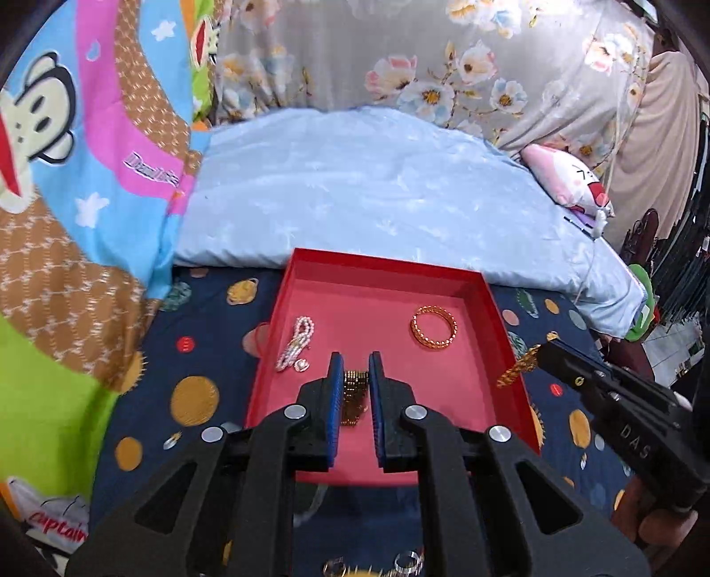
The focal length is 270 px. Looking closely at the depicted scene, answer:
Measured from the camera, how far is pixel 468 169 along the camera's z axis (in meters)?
0.727

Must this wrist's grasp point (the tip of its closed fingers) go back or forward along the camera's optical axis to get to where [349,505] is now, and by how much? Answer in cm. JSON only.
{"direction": "forward", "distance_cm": 3.6}

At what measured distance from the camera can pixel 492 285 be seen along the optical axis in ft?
1.282

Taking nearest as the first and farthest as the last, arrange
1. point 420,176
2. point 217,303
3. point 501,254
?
point 217,303 < point 501,254 < point 420,176

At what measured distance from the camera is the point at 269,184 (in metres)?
0.429

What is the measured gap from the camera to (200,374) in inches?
9.03

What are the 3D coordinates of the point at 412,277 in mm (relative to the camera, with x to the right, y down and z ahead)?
(72, -13, 334)

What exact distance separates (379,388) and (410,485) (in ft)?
0.548

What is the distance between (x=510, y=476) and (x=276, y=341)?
9.25 inches

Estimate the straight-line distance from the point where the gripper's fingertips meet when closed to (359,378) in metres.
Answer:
0.013

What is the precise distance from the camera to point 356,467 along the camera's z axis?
0.635 feet

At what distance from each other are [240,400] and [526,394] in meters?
0.265

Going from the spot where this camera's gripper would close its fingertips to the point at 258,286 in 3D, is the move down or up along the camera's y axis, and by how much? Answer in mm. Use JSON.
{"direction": "up", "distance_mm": 36}

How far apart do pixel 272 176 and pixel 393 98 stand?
0.705 m

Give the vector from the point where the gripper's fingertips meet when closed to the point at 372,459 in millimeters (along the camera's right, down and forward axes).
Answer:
(15, 112, 70)

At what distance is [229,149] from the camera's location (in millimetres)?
547

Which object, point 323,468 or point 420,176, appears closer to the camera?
point 323,468

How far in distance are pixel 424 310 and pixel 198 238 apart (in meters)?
0.307

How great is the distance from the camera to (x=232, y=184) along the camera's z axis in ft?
1.356

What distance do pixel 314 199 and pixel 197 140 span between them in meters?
0.357

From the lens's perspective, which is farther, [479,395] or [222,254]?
[222,254]

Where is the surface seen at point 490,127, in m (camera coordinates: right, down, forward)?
(0.554, -0.660, 0.881)

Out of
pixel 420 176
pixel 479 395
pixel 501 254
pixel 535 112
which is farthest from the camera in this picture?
pixel 535 112

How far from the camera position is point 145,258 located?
25.0 centimetres

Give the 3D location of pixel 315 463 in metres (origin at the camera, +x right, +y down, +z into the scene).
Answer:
(-0.010, 0.044, 0.058)

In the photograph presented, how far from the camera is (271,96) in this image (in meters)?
0.802

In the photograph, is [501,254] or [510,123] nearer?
[501,254]
